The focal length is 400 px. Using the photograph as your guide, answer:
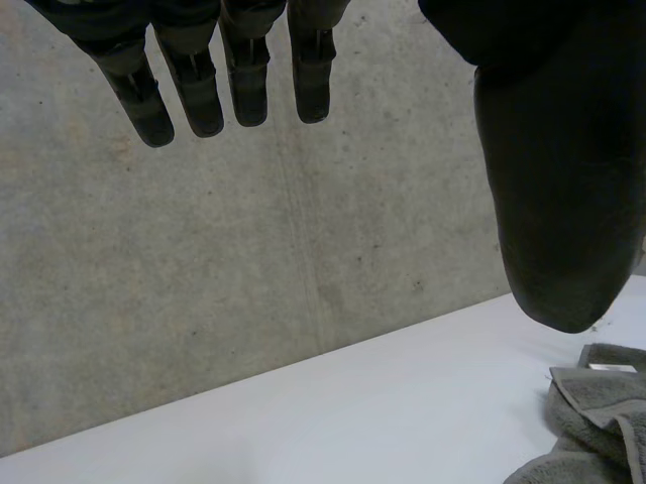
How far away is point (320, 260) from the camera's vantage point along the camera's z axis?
0.708m

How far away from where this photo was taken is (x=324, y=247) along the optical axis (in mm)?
708

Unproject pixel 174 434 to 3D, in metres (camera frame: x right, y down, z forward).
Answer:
(-0.206, 0.260, 0.540)

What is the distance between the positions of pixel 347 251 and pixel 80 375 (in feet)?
1.546

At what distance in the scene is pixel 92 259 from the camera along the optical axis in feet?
1.938

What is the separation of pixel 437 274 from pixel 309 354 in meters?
0.298

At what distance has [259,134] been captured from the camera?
657 millimetres

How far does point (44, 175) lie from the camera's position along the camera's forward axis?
56.3 cm

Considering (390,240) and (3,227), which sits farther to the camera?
(390,240)

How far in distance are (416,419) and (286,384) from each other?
0.220m

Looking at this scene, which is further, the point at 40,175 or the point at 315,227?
the point at 315,227

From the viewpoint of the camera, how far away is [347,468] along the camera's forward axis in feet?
1.414

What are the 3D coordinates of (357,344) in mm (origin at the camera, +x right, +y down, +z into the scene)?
(62, 182, 728)

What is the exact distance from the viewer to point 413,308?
777 mm

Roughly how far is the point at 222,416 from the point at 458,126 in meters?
0.668

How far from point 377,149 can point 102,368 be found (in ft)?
1.916

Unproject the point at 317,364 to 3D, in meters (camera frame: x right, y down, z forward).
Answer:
(-0.011, 0.205, 0.679)

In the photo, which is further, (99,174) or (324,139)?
(324,139)

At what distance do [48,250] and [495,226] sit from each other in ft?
2.625

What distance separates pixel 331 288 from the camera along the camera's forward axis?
2.357 ft

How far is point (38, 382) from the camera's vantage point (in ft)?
1.903
